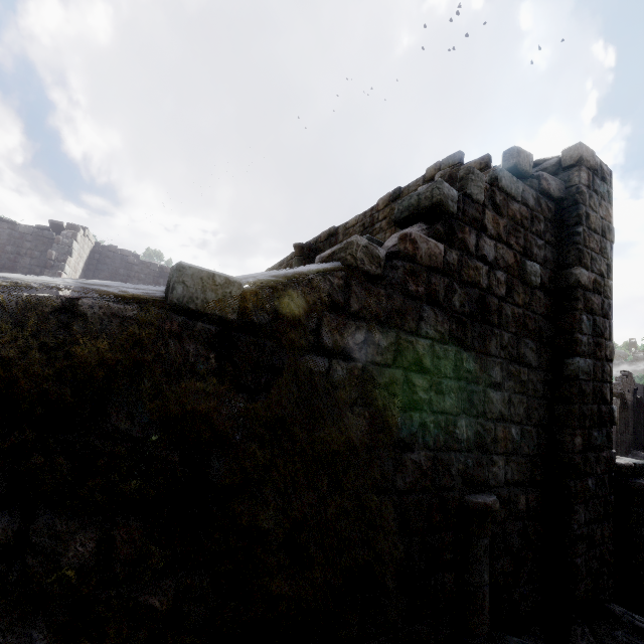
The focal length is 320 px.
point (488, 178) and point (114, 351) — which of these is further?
point (488, 178)

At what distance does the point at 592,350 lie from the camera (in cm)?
514

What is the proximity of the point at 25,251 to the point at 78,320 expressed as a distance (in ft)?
68.6

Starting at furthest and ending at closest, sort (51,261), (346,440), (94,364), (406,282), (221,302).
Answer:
(51,261) → (406,282) → (346,440) → (221,302) → (94,364)

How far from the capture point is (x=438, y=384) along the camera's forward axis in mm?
3787

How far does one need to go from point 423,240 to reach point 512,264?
1.86m

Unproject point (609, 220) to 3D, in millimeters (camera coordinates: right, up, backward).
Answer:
(5196, 1829, -5824)

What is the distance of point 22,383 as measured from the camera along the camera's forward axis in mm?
1871

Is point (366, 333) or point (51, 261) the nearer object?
point (366, 333)

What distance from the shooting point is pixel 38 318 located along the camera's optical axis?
199 cm

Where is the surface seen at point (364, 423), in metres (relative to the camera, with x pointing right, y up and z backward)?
(0.42, -1.00, -3.18)

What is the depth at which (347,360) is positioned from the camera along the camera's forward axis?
3137 mm

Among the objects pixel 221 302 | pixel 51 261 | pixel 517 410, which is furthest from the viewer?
pixel 51 261

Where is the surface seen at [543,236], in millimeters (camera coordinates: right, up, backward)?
(3596, 1378, -5219)

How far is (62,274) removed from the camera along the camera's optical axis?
13.5 meters

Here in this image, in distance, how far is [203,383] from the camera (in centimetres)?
242

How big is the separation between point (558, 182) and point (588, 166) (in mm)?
611

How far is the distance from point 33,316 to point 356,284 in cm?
252

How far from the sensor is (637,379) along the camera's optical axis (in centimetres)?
5762

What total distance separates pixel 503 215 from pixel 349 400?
3.71 m

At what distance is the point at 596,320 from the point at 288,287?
5.36m

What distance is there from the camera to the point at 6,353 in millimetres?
1853

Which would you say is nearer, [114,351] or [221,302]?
[114,351]
